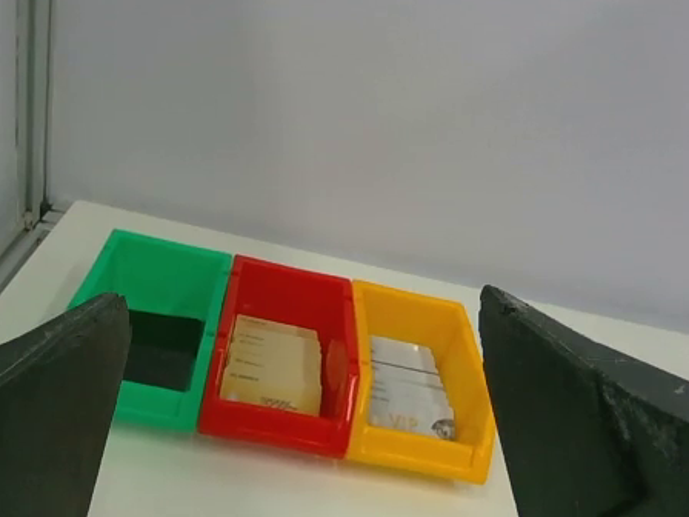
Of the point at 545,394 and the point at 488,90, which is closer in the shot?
the point at 545,394

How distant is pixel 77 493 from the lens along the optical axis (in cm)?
11.5

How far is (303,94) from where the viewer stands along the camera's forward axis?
69.5 centimetres

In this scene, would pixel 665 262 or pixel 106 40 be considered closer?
pixel 106 40

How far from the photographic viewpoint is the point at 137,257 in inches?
22.58

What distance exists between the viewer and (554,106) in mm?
714

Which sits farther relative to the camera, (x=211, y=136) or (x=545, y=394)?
(x=211, y=136)

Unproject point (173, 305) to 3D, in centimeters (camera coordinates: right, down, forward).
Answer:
(-17.4, 4.7, 60.1)

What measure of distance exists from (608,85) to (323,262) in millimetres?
397

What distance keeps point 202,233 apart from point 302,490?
1.256 feet

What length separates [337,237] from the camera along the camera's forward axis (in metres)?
0.80

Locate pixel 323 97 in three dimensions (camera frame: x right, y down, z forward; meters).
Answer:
(-0.025, -0.189, 0.698)

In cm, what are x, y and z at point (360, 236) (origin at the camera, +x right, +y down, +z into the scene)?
(2.0, -3.0, 79.5)

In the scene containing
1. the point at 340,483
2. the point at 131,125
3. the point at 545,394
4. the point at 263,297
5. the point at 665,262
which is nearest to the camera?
the point at 545,394

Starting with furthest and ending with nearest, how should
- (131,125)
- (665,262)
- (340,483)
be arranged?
1. (665,262)
2. (131,125)
3. (340,483)

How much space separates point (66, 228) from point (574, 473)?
27.54 inches

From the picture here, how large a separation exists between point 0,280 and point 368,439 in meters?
0.43

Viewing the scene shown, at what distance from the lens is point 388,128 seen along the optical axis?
0.72 m

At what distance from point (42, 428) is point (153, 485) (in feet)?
1.28

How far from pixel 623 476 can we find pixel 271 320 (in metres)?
0.54

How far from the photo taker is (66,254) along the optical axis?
2.130 feet

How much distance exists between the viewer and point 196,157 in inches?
28.81

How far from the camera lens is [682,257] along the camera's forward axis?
0.83 metres
